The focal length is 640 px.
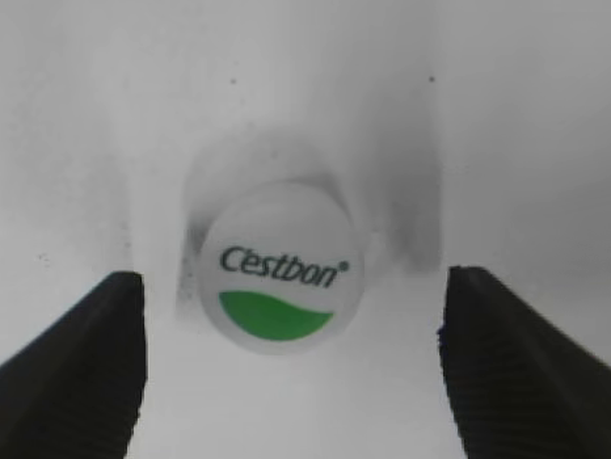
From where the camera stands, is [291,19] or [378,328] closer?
[291,19]

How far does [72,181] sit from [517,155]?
0.08 metres

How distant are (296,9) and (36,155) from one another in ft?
0.17

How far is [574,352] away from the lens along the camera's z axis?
0.297ft

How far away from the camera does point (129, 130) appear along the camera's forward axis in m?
0.11

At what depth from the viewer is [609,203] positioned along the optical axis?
0.381 ft

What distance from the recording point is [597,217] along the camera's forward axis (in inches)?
4.61

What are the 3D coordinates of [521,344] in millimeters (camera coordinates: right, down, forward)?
(30, 16, 92)

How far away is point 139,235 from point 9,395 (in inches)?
1.73

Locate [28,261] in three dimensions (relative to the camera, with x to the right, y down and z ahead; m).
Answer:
(-0.052, 0.006, 0.121)

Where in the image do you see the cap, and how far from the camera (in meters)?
[278,268], 0.109 meters

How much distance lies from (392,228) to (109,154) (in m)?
0.05

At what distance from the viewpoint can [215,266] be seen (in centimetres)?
11.0

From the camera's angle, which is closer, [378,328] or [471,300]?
[471,300]

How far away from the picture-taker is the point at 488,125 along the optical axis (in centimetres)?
11.1

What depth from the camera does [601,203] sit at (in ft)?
0.38

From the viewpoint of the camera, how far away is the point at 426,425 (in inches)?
5.23
